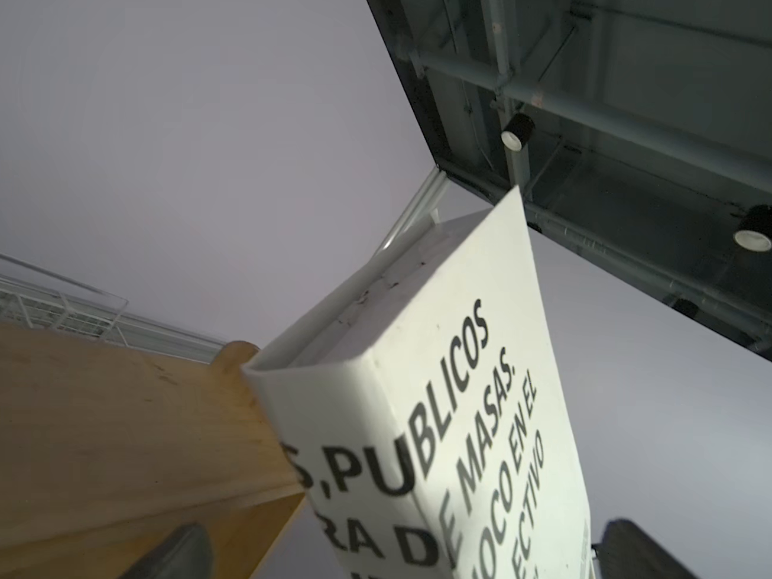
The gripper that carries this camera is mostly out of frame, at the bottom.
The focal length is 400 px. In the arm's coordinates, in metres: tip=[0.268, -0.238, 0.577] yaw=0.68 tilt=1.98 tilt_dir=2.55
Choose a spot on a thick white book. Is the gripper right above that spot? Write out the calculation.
Thick white book: pixel (408, 385)
Spot straight below the gripper: (394, 550)
Offset right in the image ≈ -0.019 m (measured in the arm's xy plane; from this camera angle, the point appears right of the landing spot)
Offset up in the image ≈ -0.006 m (measured in the arm's xy plane; from this camera angle, the point appears above the landing spot)
Image right, in the arm's axes = (cos(yaw), sin(yaw)) = (cos(0.68), sin(0.68)) = (0.778, 0.629)
Image up, in the arm's axes = (-sin(yaw), cos(yaw)) = (-0.629, 0.778)
Move = offset right × image right + offset up × image up = -0.019 × (0.778, 0.629) + (-0.006) × (-0.629, 0.778) = (-0.011, -0.017) m
Goal = tip + move = (0.268, -0.238) + (-0.011, -0.017) = (0.257, -0.255) m
Length of the move = √((-0.011)² + (-0.017)²) = 0.02025 m
Lined up (within 0.02 m)? 0.02025 ≥ 0.02, so no
